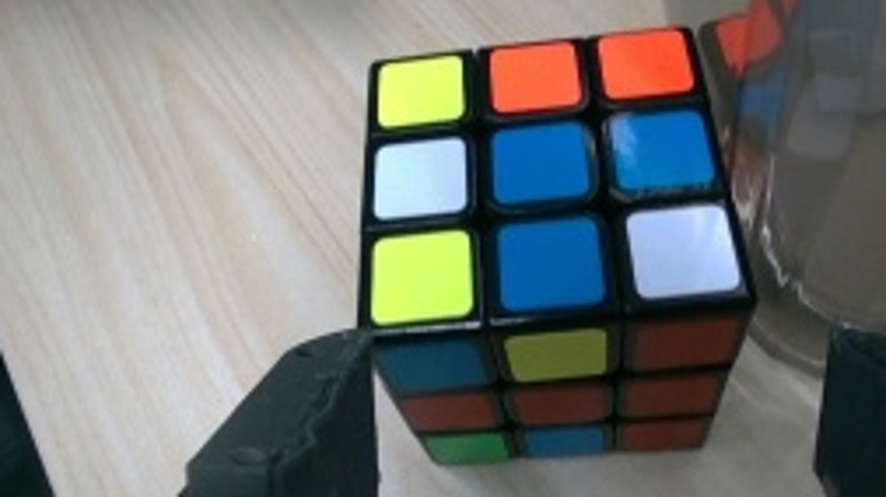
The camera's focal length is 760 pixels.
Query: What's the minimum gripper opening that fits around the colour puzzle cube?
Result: 5.4 cm
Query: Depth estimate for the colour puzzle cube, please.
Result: 10.6 cm
